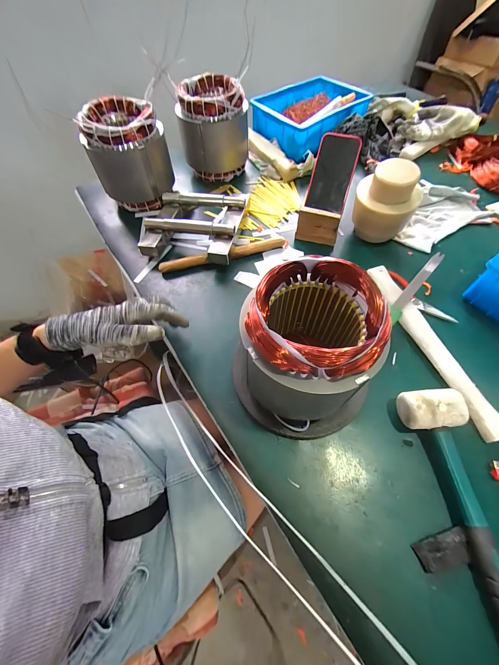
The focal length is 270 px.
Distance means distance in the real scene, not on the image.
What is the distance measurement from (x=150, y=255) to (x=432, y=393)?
0.513 m

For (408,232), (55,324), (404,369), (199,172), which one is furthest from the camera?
(199,172)

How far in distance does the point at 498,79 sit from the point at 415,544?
1931 mm

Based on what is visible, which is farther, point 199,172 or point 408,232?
point 199,172

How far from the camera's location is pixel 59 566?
0.705ft

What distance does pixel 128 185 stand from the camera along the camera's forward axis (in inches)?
21.09

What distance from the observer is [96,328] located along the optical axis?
0.336 metres

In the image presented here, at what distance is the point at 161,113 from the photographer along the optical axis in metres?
0.548

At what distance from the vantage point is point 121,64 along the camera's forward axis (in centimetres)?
85.6

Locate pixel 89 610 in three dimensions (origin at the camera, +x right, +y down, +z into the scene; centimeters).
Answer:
(-17.5, 30.5, 29.1)

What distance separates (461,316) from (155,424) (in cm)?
59.6

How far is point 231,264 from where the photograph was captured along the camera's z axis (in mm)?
517

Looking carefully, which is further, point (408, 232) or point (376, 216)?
point (408, 232)

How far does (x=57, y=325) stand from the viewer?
32.8 cm

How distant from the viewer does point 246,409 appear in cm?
37.2

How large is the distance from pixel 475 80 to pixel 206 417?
6.266 ft

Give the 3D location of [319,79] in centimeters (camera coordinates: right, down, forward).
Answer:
(20.5, -74.4, 77.9)

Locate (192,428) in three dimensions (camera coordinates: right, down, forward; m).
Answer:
(-0.115, 0.194, 0.534)

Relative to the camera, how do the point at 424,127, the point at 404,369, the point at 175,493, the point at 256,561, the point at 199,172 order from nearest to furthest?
the point at 404,369 → the point at 175,493 → the point at 199,172 → the point at 424,127 → the point at 256,561

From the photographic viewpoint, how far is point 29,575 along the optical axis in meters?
0.194

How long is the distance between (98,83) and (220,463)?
134.2cm

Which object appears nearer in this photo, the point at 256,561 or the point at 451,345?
the point at 451,345

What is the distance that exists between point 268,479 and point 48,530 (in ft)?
0.740
